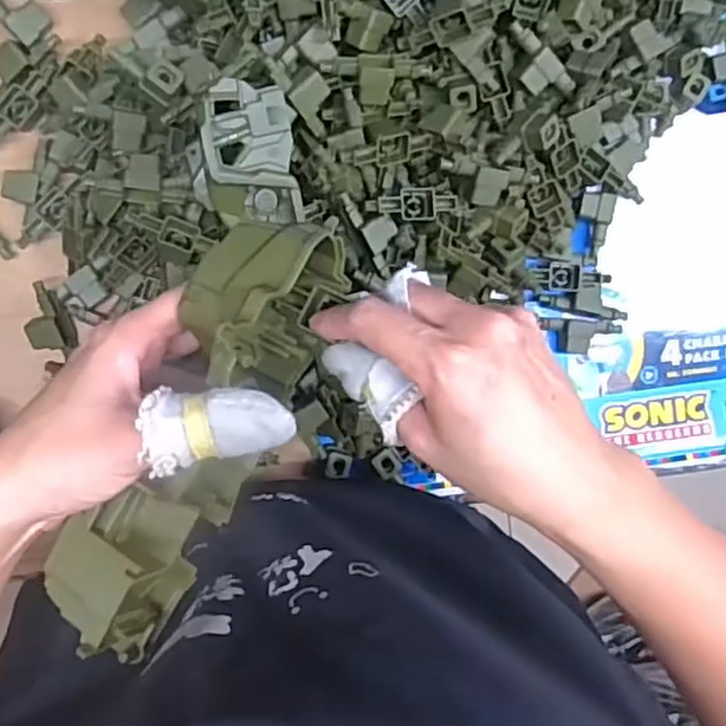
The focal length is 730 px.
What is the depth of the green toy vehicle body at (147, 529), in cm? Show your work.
Edge pixels: (299, 225), (82, 654)
Physical size ~ 18.8 cm
Size in pixels = sqrt((299 - 82)**2 + (654 - 225)**2) = 481 px
Distance = focal length * physical size / size in pixels = 730 * 18.8 / 481 = 28.5 cm
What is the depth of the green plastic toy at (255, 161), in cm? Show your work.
Edge pixels: (229, 77), (229, 226)
Physical size ~ 8.8 cm
Size in pixels = 226 - 77 = 149 px
Distance = focal length * physical size / size in pixels = 730 * 8.8 / 149 = 43.1 cm
